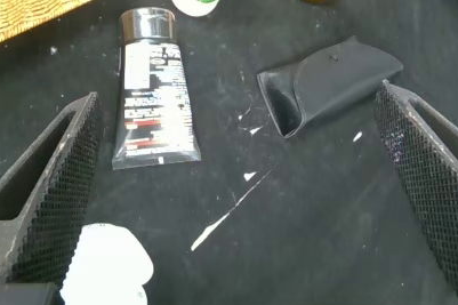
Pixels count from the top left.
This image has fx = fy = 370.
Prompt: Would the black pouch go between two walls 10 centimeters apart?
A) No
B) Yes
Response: B) Yes

